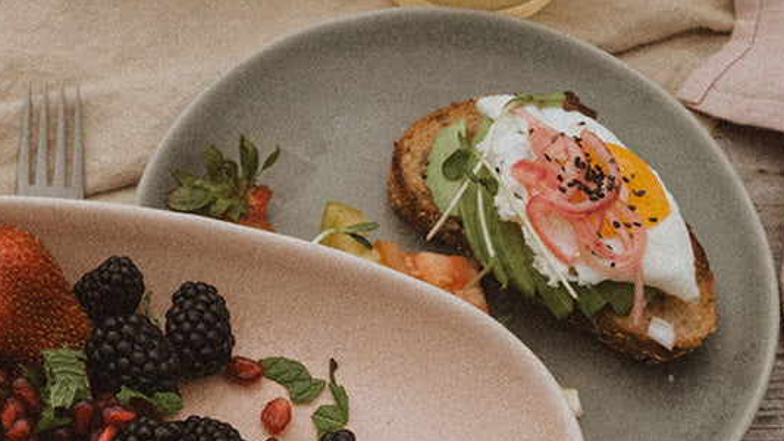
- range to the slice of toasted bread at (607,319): 604 millimetres
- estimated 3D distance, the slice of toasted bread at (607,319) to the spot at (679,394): 33 millimetres
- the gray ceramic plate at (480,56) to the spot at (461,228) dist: 65 millimetres
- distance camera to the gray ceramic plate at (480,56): 645 millimetres
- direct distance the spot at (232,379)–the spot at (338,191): 95 millimetres
